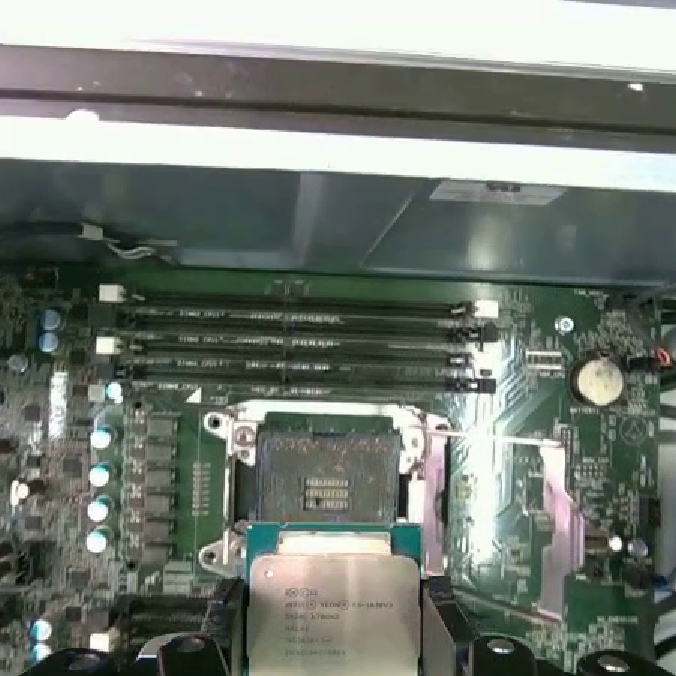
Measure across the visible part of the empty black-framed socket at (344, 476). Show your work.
True span ≈ 5.8 cm
Edges: (255, 475), (396, 477)
Apparent span = √((396 − 255)² + (477 − 475)²) = 141 px
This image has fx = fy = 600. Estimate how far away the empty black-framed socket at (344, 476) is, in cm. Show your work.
Depth = focal length × true span ÷ apparent span = 600 × 5.8 ÷ 141 = 24.7 cm
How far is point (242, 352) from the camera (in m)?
0.24
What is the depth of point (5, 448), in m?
0.24
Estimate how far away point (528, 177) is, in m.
0.10
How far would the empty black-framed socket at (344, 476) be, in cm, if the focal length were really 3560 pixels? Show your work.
Depth = focal length × true span ÷ apparent span = 3560 × 5.8 ÷ 141 = 146.4 cm
